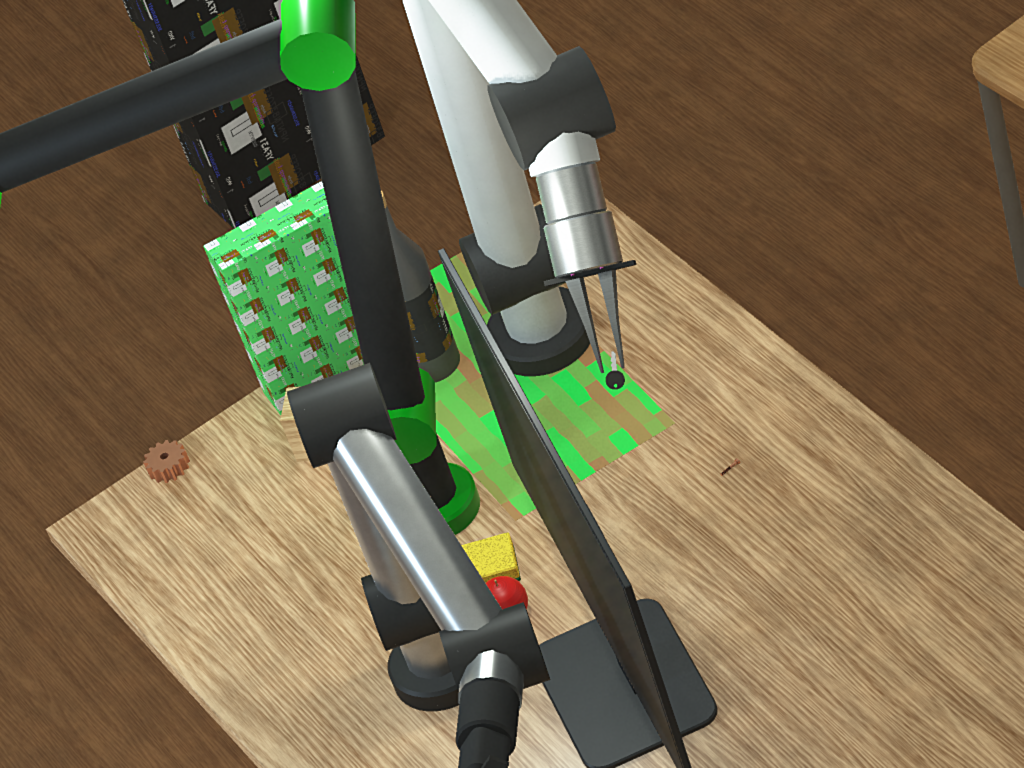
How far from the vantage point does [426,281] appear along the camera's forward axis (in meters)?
4.794

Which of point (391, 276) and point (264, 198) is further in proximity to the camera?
point (264, 198)

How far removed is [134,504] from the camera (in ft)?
15.982

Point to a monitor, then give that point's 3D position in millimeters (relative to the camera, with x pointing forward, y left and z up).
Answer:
(614, 645), at (4302, -117, -298)

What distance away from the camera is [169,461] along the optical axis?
4880 mm

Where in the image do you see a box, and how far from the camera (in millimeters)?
[288,294], 4801 millimeters

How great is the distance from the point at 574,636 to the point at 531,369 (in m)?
0.458

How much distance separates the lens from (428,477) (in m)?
4.647

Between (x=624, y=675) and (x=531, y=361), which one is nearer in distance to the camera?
(x=624, y=675)

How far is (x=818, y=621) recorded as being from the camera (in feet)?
14.628

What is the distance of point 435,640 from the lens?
4.452 m

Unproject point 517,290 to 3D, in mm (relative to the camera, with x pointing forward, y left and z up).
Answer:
(4762, -7, 118)

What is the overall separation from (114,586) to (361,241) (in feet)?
2.215

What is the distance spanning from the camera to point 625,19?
6514 mm

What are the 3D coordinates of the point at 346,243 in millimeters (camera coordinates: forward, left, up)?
(4371, 191, 162)

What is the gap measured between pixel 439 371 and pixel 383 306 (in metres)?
0.454

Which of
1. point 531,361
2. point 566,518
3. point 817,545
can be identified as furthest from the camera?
point 531,361

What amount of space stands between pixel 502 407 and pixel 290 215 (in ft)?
1.711

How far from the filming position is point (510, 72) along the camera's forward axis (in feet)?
13.962
